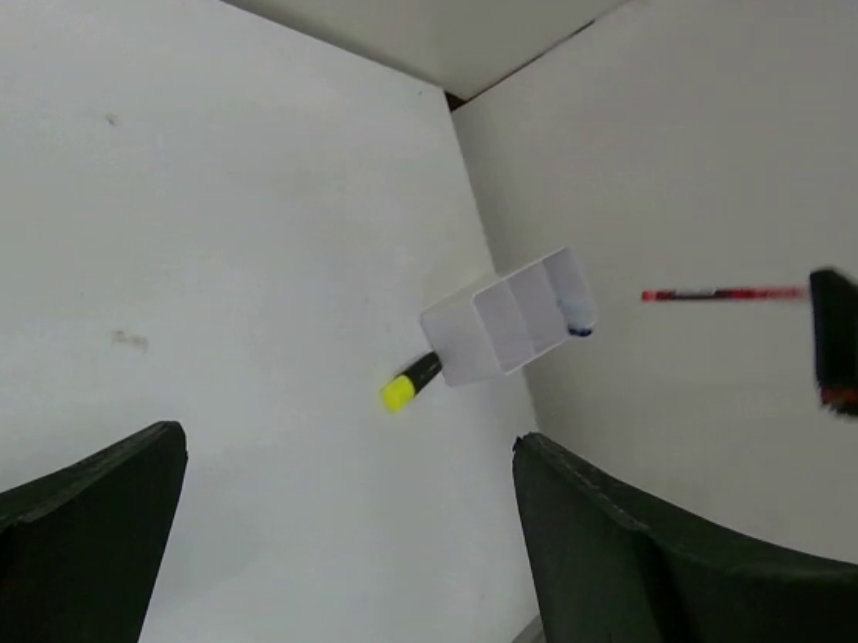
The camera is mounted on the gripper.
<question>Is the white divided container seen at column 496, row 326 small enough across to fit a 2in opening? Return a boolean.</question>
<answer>False</answer>
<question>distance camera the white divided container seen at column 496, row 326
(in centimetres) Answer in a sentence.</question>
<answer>The camera is separated from the white divided container seen at column 496, row 326 by 68.1cm.</answer>
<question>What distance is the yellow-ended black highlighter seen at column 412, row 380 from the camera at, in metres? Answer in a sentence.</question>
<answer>The z-distance from the camera to the yellow-ended black highlighter seen at column 412, row 380 is 0.617m.</answer>
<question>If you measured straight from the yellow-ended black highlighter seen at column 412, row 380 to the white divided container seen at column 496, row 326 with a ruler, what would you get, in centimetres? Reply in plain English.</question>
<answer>Straight-line distance, the yellow-ended black highlighter seen at column 412, row 380 to the white divided container seen at column 496, row 326: 13.1cm.</answer>
